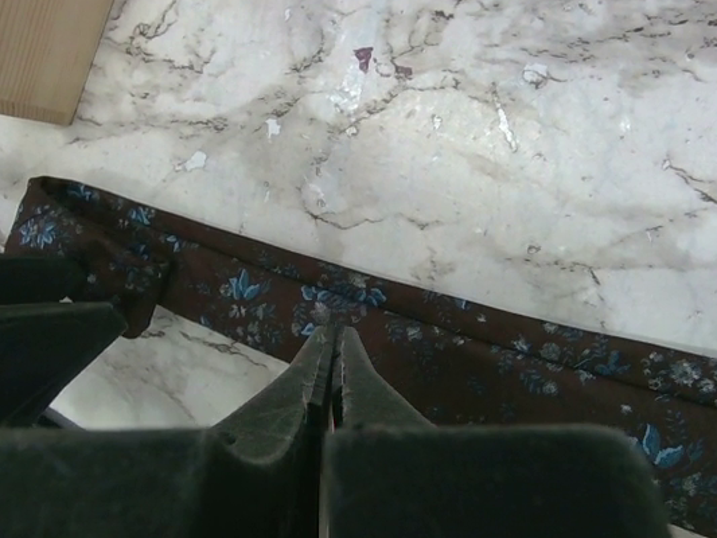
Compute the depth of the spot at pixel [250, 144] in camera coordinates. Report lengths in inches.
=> I'd say 8.6 inches.
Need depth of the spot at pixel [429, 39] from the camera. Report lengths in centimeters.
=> Looks like 18.3 centimeters.
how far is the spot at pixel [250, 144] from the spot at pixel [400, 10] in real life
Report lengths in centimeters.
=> The distance is about 7.8 centimeters.
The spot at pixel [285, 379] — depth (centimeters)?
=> It's 10.4 centimeters away.
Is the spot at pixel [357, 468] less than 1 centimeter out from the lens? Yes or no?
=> No
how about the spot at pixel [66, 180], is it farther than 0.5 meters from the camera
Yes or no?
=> No
